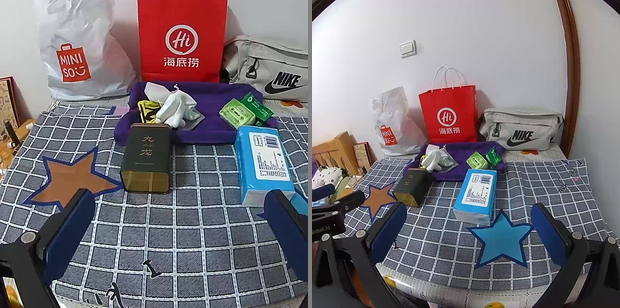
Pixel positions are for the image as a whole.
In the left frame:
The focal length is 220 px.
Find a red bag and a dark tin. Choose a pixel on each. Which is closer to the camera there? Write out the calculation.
Red bag: pixel (181, 36), depth ~ 53.4 cm
Dark tin: pixel (148, 157), depth ~ 35.3 cm
Depths: 35.3 < 53.4
Closer to the camera: dark tin
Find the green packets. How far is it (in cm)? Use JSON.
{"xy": [238, 113], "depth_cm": 50.4}
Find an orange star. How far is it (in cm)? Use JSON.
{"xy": [73, 175], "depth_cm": 38.2}
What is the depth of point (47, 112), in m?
0.512
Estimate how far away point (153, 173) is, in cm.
33.9
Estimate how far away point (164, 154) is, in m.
0.362
